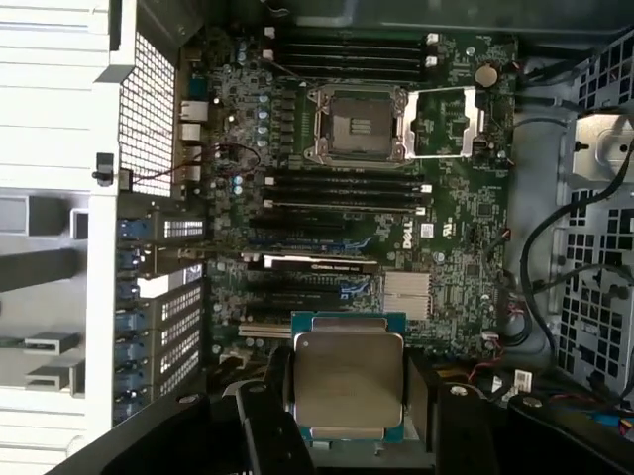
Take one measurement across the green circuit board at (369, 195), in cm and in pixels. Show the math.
Real span ~ 28.4 cm
Opposite edges: (208, 195), (506, 195)
Span in pixels = 506 - 208 = 298 px
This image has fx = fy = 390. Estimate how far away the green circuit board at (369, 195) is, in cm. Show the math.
Distance = focal length * real span / span in pixels = 390 * 28.4 / 298 = 37.2 cm
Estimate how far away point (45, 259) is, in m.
0.362
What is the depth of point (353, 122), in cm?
36.7
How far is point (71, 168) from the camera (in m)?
0.400
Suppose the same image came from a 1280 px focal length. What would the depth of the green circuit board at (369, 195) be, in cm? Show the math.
Distance = focal length * real span / span in pixels = 1280 * 28.4 / 298 = 122.0 cm
